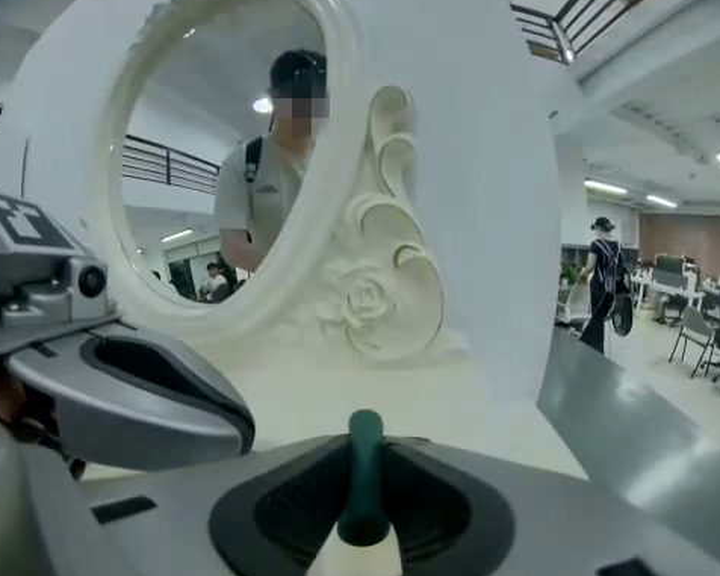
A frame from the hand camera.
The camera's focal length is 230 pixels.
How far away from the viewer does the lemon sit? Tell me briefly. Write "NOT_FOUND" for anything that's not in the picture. NOT_FOUND
Where in the image can you see a slim dark green makeup stick? Write "NOT_FOUND" for anything that's not in the picture. 365,470
